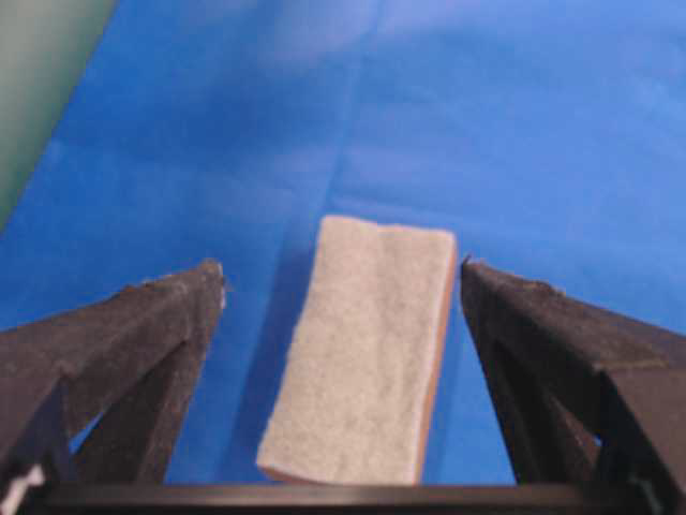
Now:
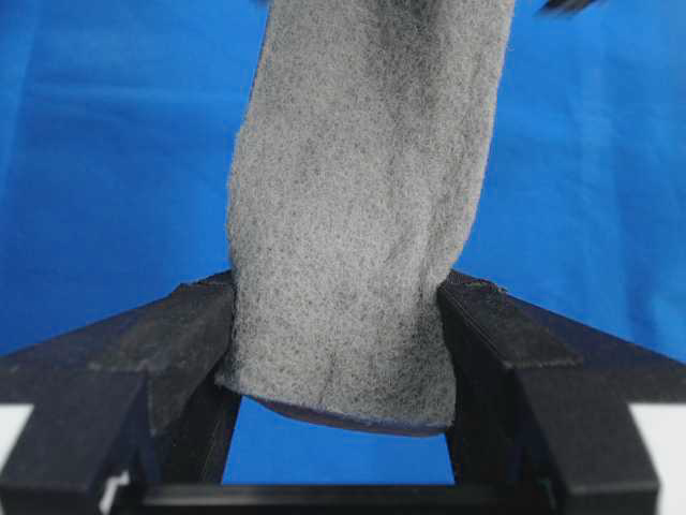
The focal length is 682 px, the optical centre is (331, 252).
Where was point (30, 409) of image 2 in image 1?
moved
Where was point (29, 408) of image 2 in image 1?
moved
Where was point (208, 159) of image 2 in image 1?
hidden
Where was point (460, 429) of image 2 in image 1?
on the gripper
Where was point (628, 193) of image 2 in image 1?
out of view
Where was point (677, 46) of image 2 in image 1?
out of view
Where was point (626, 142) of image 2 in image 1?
out of view
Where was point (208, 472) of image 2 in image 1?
on the gripper
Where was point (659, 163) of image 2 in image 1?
out of view
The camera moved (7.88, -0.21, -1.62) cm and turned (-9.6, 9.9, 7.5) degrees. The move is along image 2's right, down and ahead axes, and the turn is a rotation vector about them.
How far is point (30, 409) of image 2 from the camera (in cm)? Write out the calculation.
Match in image 1: it moved, so can't triangulate
Estimated depth ≈ 8.9 cm
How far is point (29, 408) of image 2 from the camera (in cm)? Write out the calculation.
Match in image 1: it moved, so can't triangulate
Estimated depth ≈ 8.9 cm
